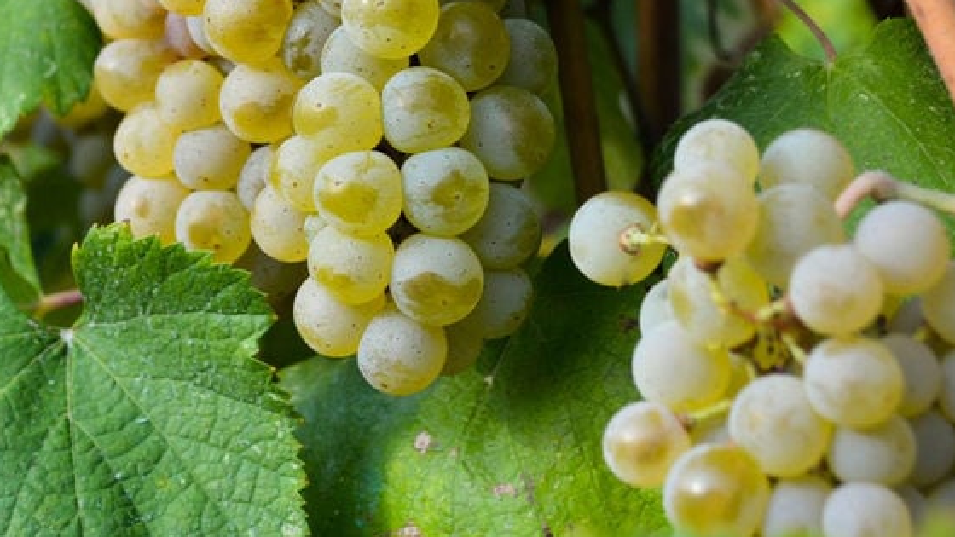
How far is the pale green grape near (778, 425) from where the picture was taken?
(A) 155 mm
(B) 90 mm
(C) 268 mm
(C)
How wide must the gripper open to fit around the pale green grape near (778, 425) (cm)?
1.3 cm
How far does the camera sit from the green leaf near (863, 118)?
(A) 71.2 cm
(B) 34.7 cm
(B)
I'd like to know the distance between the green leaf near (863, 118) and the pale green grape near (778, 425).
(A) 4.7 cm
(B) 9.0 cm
(B)
